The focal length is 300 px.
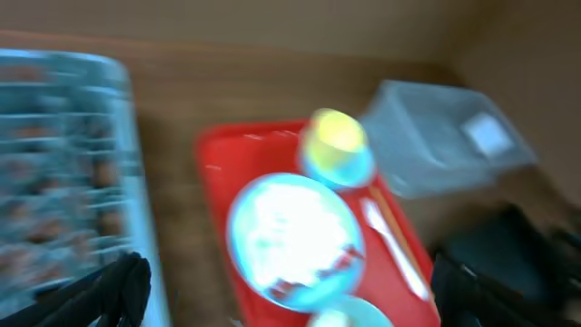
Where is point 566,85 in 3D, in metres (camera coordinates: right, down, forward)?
(0.667, -0.190, 0.707)

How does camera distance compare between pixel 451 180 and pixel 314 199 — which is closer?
pixel 314 199

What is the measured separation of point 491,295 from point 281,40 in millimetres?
636

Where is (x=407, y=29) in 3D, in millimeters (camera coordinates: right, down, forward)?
(294, -341, 740)

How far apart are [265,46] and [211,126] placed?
0.26 meters

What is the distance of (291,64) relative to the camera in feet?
2.04

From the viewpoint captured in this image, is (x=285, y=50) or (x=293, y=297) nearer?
(x=293, y=297)

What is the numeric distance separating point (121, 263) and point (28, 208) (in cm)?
31.0

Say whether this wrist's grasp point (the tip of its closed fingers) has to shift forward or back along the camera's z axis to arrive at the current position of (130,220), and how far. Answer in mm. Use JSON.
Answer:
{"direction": "forward", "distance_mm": 153}

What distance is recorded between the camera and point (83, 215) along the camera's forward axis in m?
0.31

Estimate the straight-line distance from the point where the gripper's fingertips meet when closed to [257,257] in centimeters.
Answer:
28.3

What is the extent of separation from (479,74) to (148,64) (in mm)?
902

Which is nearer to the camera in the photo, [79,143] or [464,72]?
[79,143]

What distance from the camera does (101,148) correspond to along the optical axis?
1.196 ft

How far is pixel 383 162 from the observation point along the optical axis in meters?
0.54

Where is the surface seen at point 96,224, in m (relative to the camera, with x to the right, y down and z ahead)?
(-0.212, 0.066, 0.319)

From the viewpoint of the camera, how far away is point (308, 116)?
21.85 inches

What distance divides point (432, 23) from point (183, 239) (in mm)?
784

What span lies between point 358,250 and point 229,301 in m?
0.19

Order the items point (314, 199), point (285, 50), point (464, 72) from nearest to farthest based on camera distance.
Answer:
point (314, 199) < point (285, 50) < point (464, 72)

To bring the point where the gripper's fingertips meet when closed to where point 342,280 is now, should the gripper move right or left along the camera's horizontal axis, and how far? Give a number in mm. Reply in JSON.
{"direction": "right", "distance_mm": 68}

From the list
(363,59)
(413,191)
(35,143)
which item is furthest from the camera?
(363,59)

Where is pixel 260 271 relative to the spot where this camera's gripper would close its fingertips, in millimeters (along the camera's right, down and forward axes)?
(-35, 94, 258)

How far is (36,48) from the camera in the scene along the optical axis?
414 millimetres

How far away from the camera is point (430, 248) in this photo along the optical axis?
1.614ft

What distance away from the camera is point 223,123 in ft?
1.54

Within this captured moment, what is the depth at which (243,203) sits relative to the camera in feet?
1.30
